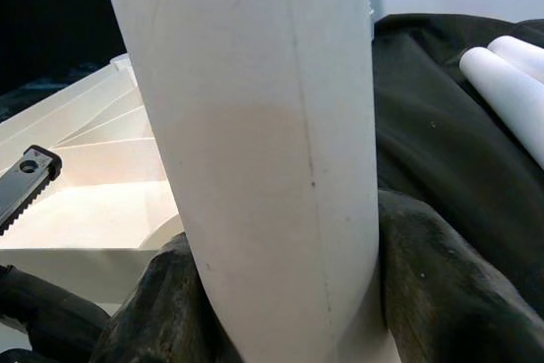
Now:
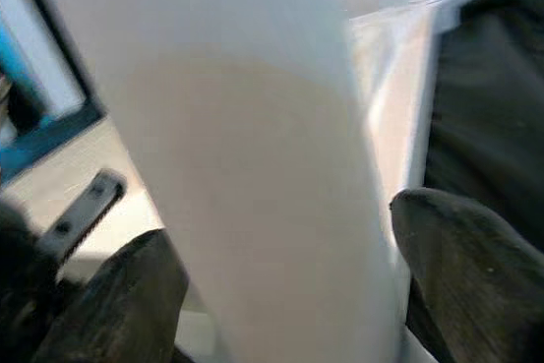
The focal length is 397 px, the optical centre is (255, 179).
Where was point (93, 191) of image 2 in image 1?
[22, 169]
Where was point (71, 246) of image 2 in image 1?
out of view
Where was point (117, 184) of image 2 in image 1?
[49, 163]
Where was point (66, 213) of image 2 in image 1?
out of view
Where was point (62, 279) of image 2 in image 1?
out of view
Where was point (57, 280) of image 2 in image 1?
out of view
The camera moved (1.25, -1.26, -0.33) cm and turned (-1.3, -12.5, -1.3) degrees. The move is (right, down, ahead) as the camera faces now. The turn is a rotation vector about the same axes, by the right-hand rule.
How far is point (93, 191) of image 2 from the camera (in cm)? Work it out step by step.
Match in image 1: (22, 169)
Lens distortion: small
With the camera's turn undone = (22, 169) rotated by (1.3, 12.5, 1.3) degrees = (127, 157)
Disparity in x = 127 − 93 = 34 px
Pixels from centre = 127 − 255 = -128 px
Depth = (focal length × move right − pixels from centre × move ahead) ÷ disparity = (397 × 1.25 − (-128) × (-0.33)) ÷ 34 = (496.25 − 42.24) ÷ 34 = 454.01 ÷ 34 = 13.4 cm
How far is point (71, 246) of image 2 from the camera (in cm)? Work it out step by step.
Match in image 1: out of view, so can't triangulate
Depth ≈ 12.7 cm
